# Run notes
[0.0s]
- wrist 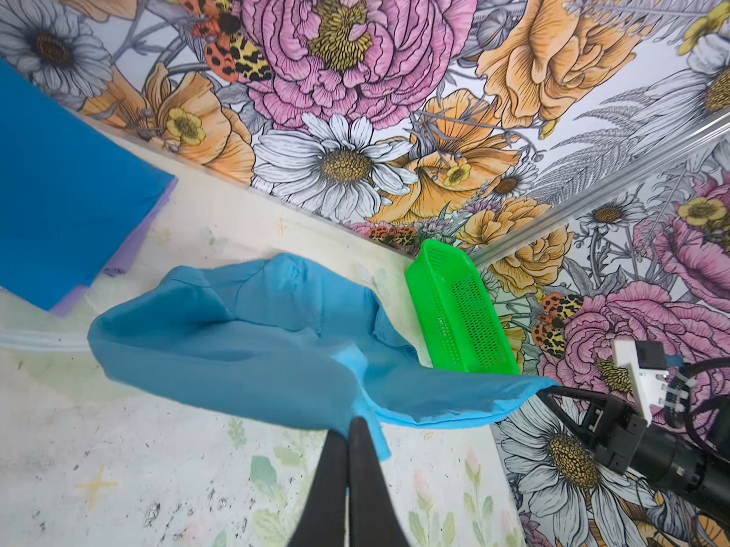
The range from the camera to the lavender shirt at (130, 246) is 37.4 cm.
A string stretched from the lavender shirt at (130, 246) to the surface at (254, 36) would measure 31.2 cm.
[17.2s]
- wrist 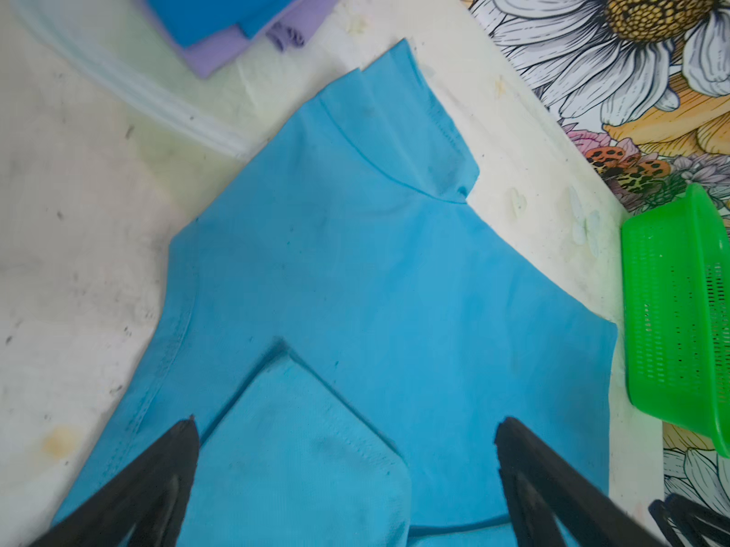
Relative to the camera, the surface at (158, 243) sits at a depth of 16.1 cm.
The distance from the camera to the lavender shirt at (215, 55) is 17.2 cm.
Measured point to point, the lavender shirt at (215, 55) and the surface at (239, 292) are 13.2 cm apart.
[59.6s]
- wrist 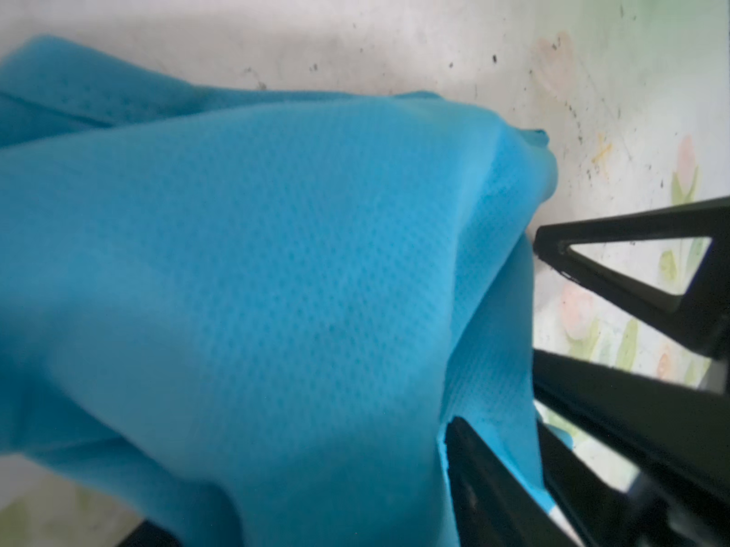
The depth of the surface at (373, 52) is 10.5 cm.
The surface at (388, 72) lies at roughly 10.9 cm from the camera.
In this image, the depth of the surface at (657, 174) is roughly 24.1 cm.
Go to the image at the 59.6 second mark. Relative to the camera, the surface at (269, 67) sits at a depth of 8.7 cm.
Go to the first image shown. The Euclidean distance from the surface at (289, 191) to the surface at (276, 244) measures 13.6 cm.
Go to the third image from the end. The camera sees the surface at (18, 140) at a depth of 31.5 cm.
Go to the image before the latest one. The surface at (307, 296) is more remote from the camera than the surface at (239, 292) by 2.8 cm.
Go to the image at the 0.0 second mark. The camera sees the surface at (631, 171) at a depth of 75.0 cm.
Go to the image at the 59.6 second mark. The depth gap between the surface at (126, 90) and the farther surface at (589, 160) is 12.1 cm.
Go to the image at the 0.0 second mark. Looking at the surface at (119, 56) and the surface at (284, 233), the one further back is the surface at (284, 233).
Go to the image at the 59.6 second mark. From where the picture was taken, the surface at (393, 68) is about 11.0 cm away.
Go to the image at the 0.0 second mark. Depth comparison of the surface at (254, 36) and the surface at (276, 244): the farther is the surface at (276, 244).
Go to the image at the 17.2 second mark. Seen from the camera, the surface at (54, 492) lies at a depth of 13.1 cm.
